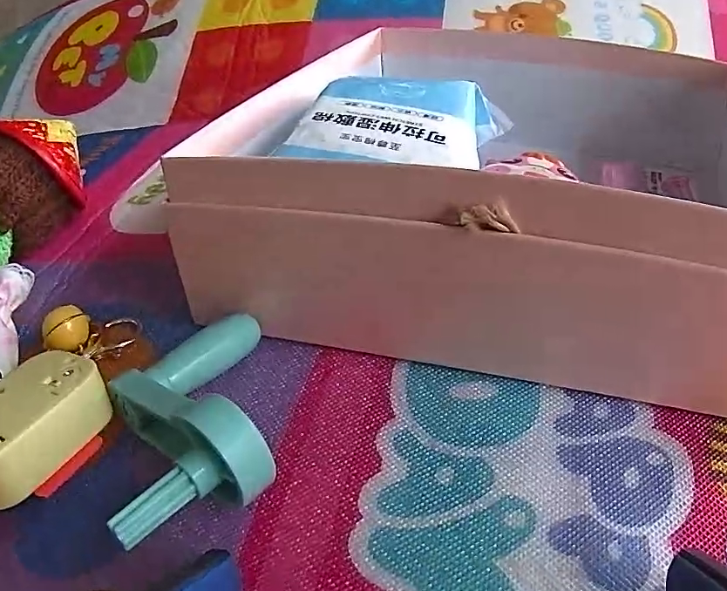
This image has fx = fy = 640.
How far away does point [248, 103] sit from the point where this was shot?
approx. 242 mm
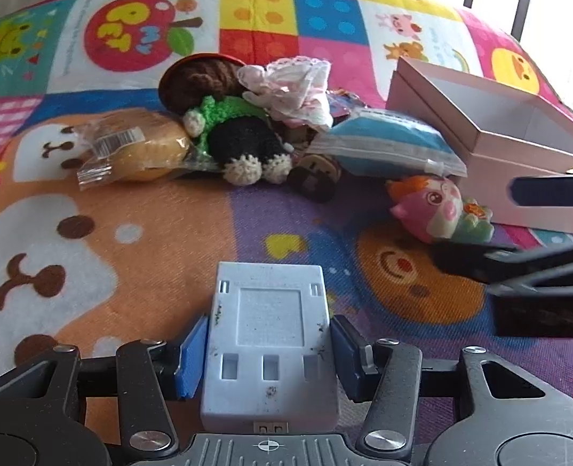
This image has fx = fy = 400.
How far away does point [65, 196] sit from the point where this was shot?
approx. 226 mm
